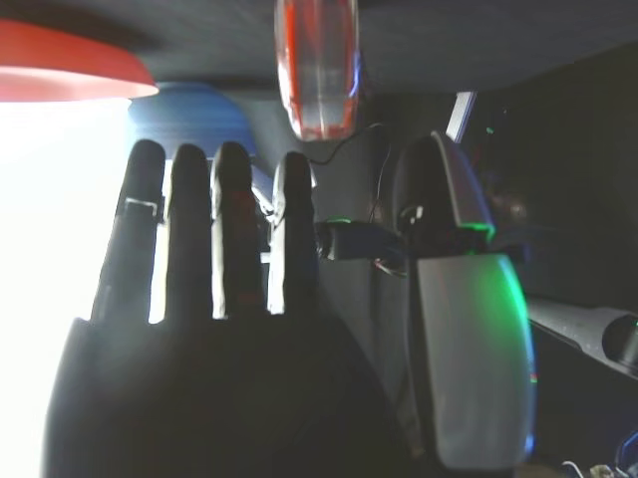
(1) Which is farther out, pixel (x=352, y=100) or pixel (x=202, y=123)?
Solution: pixel (x=202, y=123)
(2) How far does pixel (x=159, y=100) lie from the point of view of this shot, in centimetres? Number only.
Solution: 29.3
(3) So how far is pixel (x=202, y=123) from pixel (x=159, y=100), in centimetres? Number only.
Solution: 4.6
